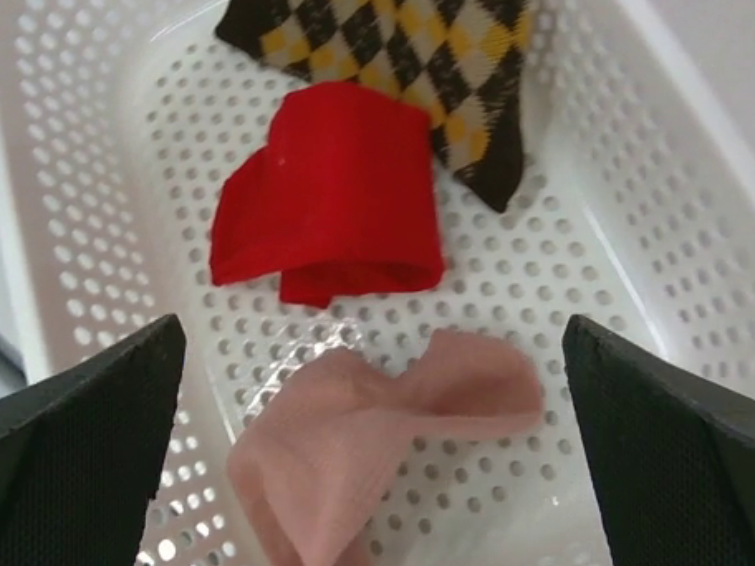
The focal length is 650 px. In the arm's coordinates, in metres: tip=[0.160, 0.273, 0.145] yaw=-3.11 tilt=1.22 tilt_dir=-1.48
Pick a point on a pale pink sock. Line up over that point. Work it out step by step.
Pale pink sock: pixel (381, 455)
Where the gripper would land: (417, 389)
Gap right in the picture ≈ -0.012 m
Gap up in the picture ≈ -0.025 m
Picture right, in the arm's axes = (cos(yaw), sin(yaw)) = (cos(-3.11), sin(-3.11)) = (-1.000, -0.032)
Picture up, in the arm's axes = (-sin(yaw), cos(yaw)) = (0.032, -1.000)
Move = gap right * picture right + gap up * picture up = -0.012 * (-1.000, -0.032) + (-0.025) * (0.032, -1.000) = (0.011, 0.025) m
Goal = tip + move = (0.160, 0.273) + (0.011, 0.025) = (0.171, 0.298) m
Distance to move = sqrt(0.011^2 + 0.025^2) = 0.027 m
Already lined up (within 0.02 m)? 0.027 >= 0.02, so no
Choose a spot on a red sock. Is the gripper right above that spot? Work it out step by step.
Red sock: pixel (333, 196)
Where the gripper would land: (417, 389)
Gap right in the picture ≈ -0.026 m
Gap up in the picture ≈ 0.069 m
Picture right, in the arm's axes = (cos(yaw), sin(yaw)) = (cos(-3.11), sin(-3.11)) = (-1.000, -0.032)
Picture up, in the arm's axes = (-sin(yaw), cos(yaw)) = (0.032, -1.000)
Move = gap right * picture right + gap up * picture up = -0.026 * (-1.000, -0.032) + 0.069 * (0.032, -1.000) = (0.028, -0.068) m
Goal = tip + move = (0.160, 0.273) + (0.028, -0.068) = (0.188, 0.205) m
Distance to move = sqrt(0.028^2 + (-0.068)^2) = 0.074 m
Lined up (within 0.02 m)? 0.074 >= 0.02, so no
